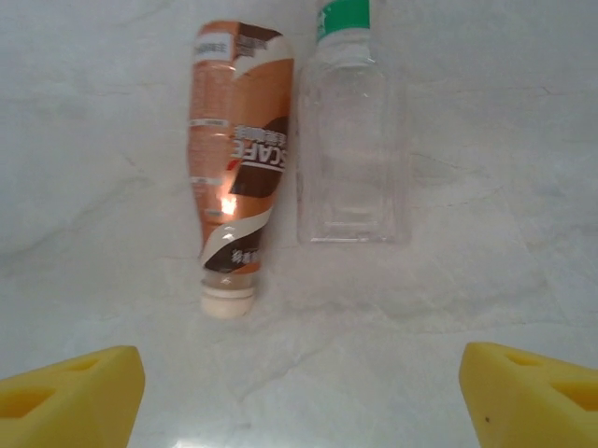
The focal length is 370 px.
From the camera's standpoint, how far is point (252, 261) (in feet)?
0.704

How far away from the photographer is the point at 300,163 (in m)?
0.241

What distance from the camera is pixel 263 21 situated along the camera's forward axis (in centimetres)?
25.3

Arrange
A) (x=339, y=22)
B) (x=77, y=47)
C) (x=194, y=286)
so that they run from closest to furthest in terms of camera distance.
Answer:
1. (x=339, y=22)
2. (x=194, y=286)
3. (x=77, y=47)

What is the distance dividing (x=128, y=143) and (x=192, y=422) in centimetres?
20.1

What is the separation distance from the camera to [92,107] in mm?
275

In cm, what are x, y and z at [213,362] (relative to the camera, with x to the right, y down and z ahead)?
(-5.4, 9.2, 24.4)

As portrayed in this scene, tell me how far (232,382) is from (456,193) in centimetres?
18.6

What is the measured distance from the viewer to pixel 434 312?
220 millimetres

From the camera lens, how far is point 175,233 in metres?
0.255

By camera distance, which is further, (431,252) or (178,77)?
(178,77)

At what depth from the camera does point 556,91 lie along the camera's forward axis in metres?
0.214

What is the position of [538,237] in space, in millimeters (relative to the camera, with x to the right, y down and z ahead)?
(142, 7, 211)

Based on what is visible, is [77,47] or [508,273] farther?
[77,47]

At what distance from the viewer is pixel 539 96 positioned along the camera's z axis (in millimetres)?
216

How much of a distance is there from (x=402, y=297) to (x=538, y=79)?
15.3cm

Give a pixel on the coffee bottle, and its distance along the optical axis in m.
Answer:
(235,159), 0.192 m

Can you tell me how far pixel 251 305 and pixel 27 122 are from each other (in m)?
0.233
